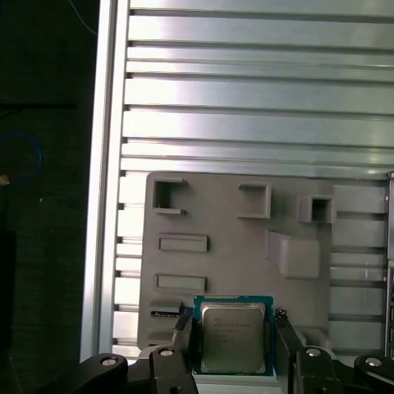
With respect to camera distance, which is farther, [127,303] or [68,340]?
[68,340]

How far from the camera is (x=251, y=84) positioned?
0.388 m

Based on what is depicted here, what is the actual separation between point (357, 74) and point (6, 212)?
1.319 m

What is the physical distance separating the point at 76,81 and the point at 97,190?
107.6 centimetres

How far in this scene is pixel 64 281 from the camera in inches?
49.27

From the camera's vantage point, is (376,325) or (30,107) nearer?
(376,325)

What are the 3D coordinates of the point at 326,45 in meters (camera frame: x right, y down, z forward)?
(0.156, -0.183, 0.383)

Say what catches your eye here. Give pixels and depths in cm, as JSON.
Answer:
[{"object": "grey fixture plate", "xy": [230, 238], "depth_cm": 37.2}, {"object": "cpu", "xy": [232, 337], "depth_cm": 13.7}]

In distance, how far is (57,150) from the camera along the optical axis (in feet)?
4.241

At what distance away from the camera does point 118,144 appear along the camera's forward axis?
39.4 cm

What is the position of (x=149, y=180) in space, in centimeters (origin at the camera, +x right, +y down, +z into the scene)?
(-5.6, -2.0, 38.5)

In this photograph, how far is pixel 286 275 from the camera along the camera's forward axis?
23.2 cm

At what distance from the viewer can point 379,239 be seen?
0.366 m

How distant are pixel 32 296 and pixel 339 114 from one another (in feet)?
4.193

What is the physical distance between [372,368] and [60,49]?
1503 millimetres

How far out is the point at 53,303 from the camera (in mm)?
1248

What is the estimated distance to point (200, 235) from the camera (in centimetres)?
37.4
